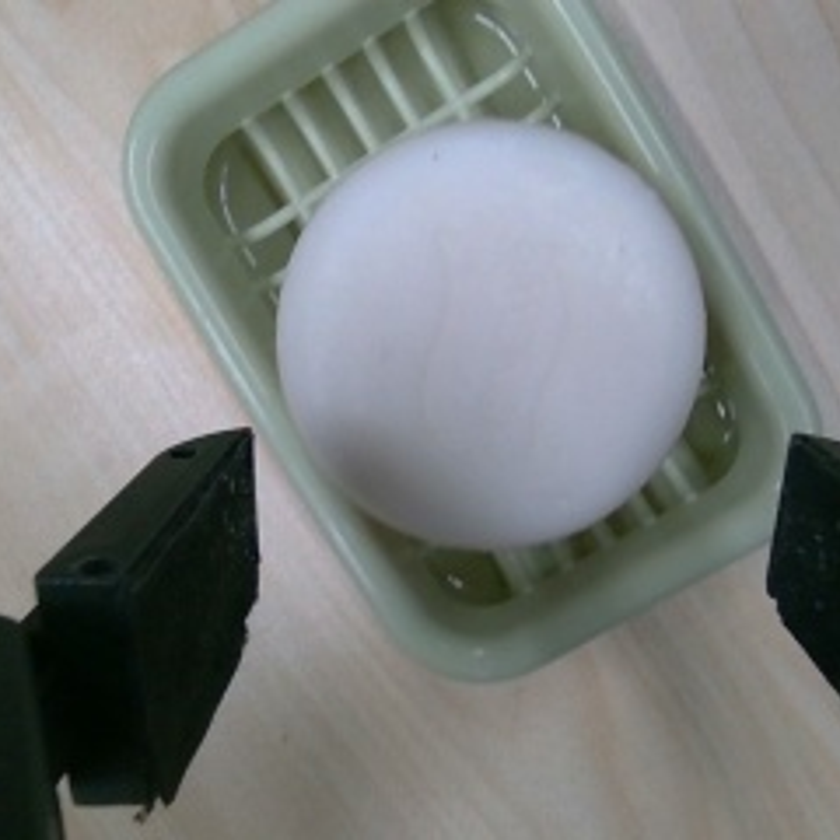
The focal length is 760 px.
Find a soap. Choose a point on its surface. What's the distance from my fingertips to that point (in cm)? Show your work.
Where the fingertips would meet: pixel (499, 463), depth ~ 11.2 cm
Soap: pixel (491, 327), depth ~ 10.8 cm
Ahead = object depth - fingertip depth = 10.8 - 11.2 = -0.4 cm
Right of the fingertips ~ -0.1 cm
Down from the fingertips ~ -2.0 cm
Total distance = sqrt(ahead**2 + right**2 + down**2) = sqrt((-0.4)**2 + (-0.1)**2 + (-2.0)**2) = 2.0 cm
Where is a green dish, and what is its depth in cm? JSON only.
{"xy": [180, 211], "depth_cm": 13.1}
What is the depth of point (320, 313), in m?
0.110
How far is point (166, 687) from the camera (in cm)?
7.1
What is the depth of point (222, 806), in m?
0.178
